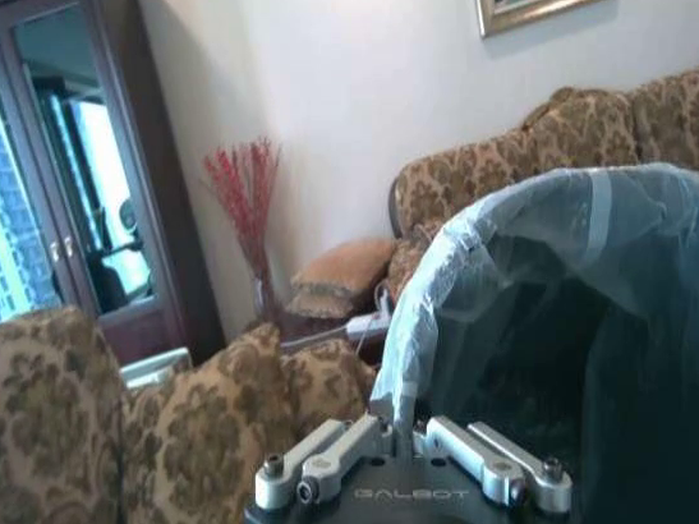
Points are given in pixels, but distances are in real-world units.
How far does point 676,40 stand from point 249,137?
2.540m

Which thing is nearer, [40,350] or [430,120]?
[40,350]

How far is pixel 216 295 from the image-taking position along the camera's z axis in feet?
8.509

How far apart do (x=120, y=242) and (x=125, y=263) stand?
0.086m

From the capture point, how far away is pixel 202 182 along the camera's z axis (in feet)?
8.256

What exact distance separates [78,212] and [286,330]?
1.125 m

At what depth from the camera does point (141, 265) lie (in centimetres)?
218.5

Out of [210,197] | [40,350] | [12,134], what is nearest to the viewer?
[40,350]

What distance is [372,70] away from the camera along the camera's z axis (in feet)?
7.886

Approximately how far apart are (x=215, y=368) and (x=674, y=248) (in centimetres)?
102.5

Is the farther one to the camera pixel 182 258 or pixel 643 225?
pixel 182 258

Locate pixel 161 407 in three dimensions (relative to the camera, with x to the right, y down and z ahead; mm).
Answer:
(-467, 272, 1062)

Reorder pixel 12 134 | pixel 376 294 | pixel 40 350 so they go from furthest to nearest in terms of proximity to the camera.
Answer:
pixel 12 134 > pixel 376 294 > pixel 40 350

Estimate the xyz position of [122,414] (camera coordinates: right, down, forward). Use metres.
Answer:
(-0.593, 0.300, 1.118)

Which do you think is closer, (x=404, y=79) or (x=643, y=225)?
(x=643, y=225)

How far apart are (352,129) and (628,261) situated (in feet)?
7.510

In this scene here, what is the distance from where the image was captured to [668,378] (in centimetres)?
24.9

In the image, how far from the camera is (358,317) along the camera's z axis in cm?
184.4

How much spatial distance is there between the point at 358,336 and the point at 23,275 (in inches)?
68.63

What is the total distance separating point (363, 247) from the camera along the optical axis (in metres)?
2.177

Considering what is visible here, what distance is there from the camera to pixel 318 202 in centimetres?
250.1

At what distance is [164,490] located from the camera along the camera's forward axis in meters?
0.979

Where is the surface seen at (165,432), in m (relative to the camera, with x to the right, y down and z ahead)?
(-0.442, 0.309, 1.023)
